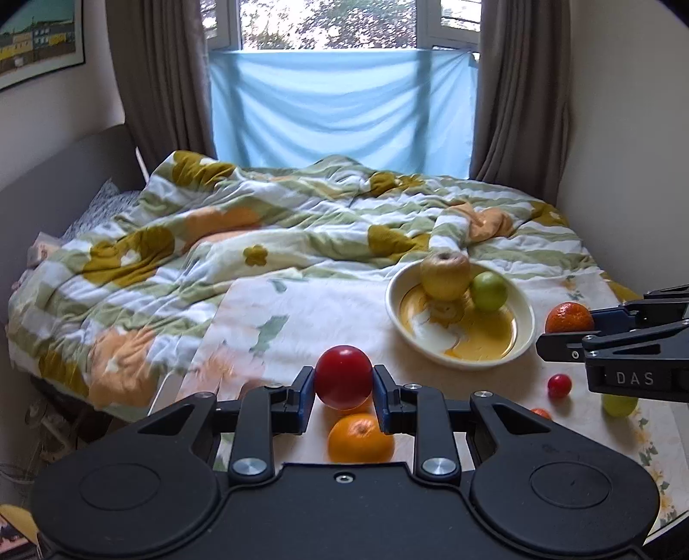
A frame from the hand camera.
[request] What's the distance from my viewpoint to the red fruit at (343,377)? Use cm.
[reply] About 13.1 cm from the camera.
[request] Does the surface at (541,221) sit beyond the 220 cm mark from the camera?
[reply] no
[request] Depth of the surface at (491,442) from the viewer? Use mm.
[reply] Depth: 71 mm.
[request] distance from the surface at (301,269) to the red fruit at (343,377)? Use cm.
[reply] About 68.0 cm apart.
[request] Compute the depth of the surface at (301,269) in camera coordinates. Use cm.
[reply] It's 79.3 cm away.
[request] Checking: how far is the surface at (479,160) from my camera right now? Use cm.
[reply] 131.2 cm from the camera.
